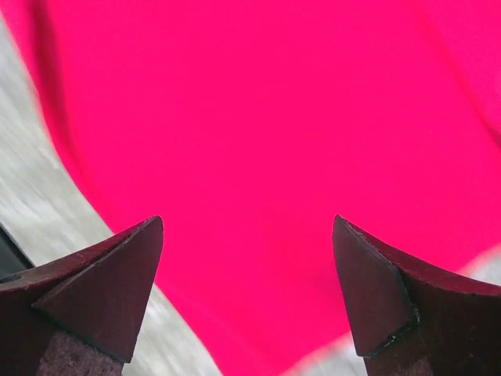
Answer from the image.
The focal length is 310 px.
(1) fingertips to the red cloth at 247,121, forward component along the approach axis only? Answer in a sentence.
Solution: To be level with the red cloth at 247,121, the gripper must still advance 11.4 cm.
